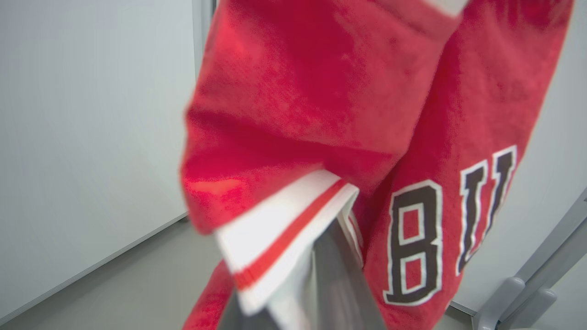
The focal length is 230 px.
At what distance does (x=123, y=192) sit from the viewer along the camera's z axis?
1.901 feet

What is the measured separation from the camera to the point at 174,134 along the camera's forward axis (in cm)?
65.4

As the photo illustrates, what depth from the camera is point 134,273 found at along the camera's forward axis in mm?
654

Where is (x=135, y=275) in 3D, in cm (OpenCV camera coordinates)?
(-46.0, 32.6, 64.7)

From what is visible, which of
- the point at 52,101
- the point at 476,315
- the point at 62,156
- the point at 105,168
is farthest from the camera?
the point at 476,315

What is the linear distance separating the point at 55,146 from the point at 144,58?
260mm

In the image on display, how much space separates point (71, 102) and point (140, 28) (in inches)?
8.38

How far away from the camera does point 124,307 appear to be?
56.5 centimetres

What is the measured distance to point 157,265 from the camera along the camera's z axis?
2.255 feet

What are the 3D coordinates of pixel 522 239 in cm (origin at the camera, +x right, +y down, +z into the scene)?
(52.5, 16.9, 49.1)

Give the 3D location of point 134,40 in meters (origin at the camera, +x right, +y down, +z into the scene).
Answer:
(-0.349, -0.275, 0.483)

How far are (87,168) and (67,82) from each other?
0.187m

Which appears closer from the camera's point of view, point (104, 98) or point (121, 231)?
point (104, 98)

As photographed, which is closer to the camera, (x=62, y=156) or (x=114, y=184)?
(x=62, y=156)

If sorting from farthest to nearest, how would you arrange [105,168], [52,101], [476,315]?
[476,315], [105,168], [52,101]

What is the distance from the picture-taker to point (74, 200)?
1.599ft

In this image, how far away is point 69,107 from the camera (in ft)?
1.395

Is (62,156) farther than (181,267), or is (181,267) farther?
(181,267)

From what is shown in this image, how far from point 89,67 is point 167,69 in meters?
0.168

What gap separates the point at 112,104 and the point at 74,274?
1.425 ft

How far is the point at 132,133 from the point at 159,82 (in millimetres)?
145

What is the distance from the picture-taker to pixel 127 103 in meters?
0.515

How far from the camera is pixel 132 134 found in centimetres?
54.9
